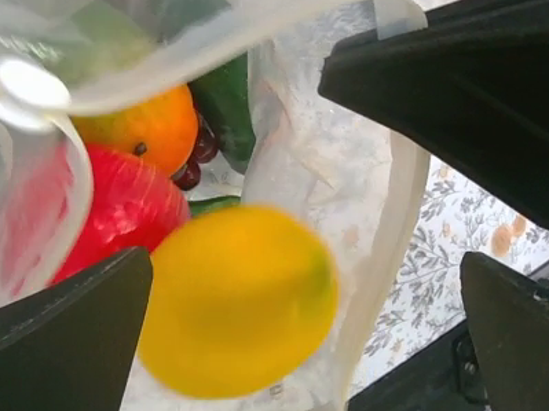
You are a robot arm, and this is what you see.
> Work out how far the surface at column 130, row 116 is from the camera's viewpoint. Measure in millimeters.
About 238 millimetres
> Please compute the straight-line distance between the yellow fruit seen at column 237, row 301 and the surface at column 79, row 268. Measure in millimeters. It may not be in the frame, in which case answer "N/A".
About 53 millimetres
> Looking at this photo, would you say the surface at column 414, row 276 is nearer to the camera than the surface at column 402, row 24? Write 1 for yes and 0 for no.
0
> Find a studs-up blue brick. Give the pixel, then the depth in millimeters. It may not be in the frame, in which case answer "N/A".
N/A
